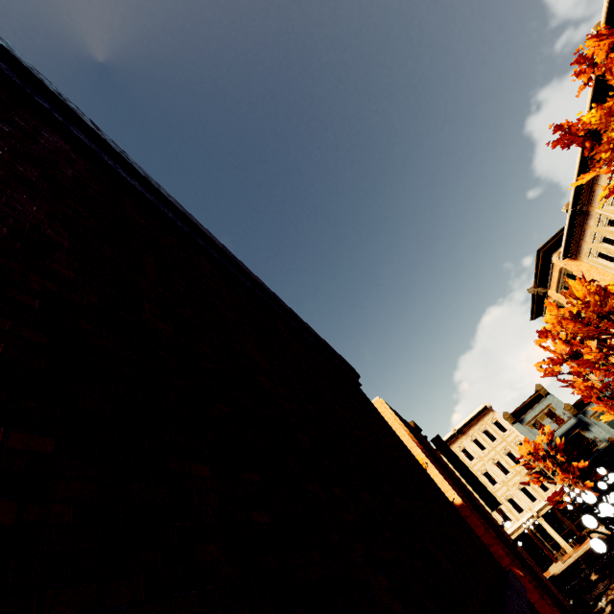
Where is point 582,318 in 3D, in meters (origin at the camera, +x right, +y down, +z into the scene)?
(14.66, 0.59, 16.31)

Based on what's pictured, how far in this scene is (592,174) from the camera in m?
10.6

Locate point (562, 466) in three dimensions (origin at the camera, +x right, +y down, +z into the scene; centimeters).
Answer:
(2599, 1624, 3120)

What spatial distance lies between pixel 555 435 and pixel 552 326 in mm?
22839

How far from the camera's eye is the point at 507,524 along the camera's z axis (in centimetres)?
1805

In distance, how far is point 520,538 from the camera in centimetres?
3164

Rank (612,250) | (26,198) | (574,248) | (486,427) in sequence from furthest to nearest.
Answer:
(486,427) > (574,248) > (612,250) > (26,198)

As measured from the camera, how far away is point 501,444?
35.0 metres

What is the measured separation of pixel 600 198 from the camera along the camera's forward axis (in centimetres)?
1186

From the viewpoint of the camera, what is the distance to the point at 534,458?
30703mm

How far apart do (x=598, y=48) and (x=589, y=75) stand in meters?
0.61

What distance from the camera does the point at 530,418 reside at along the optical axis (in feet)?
114

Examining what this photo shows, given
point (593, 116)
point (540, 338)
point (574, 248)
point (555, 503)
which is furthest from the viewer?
point (555, 503)

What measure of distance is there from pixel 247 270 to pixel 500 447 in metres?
40.2

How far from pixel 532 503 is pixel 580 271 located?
2443 cm

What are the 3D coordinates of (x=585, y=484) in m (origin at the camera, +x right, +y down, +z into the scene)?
(25.35, 16.19, 27.92)

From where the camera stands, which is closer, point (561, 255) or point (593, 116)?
point (593, 116)

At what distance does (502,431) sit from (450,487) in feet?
90.3

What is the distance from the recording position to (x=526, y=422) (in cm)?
3466

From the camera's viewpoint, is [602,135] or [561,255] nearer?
[602,135]

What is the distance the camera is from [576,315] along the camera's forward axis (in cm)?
1638

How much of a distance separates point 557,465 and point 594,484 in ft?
9.43

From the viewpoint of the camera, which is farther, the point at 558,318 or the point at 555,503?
the point at 555,503
